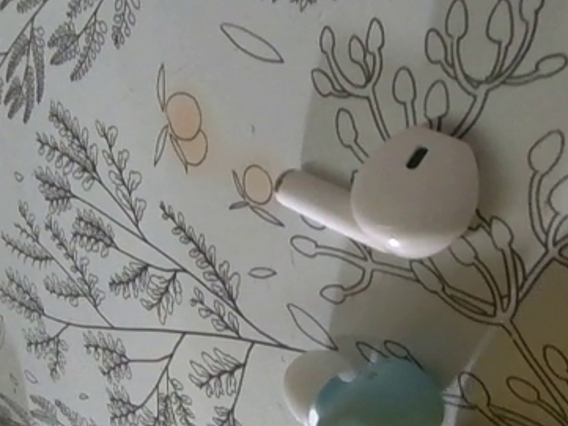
Could you check which is nearer to the camera, the pale blue earbud at (x=375, y=420) or the surface at (x=32, y=60)?
Answer: The pale blue earbud at (x=375, y=420).
Could you check which is nearer to the camera, the surface at (x=247, y=238) or the white earbud at (x=398, y=189)?
Answer: The white earbud at (x=398, y=189).
Could you check which is nearer to the camera, the surface at (x=313, y=318) or the surface at (x=3, y=98)?
Answer: The surface at (x=313, y=318).
Estimate the real-world distance between the white earbud at (x=398, y=189) and the surface at (x=247, y=238).
Answer: 0.042 m.
Where along the depth axis is the surface at (x=516, y=131), counting from the camera?
Answer: 0.073 m.
Tell me how far into the scene the surface at (x=402, y=379) sits, measured from the camera.
Answer: 0.088 m.
camera to the surface at (x=493, y=268) distance pls
Answer: 0.079 m.
What is the direct line distance between the surface at (x=3, y=98) and the pale blue earbud at (x=375, y=420)?
Answer: 0.122 m.
